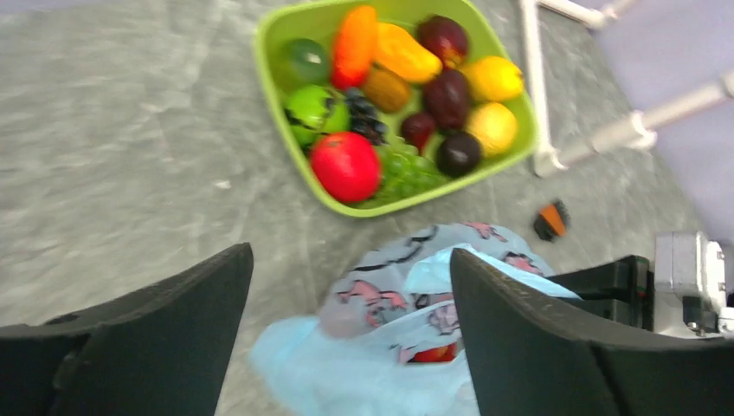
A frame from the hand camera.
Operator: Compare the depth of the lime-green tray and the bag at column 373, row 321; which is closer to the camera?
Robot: bag
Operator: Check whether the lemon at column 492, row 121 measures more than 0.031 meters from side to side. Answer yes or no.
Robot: yes
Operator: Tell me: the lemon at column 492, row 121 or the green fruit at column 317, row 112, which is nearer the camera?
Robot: green fruit
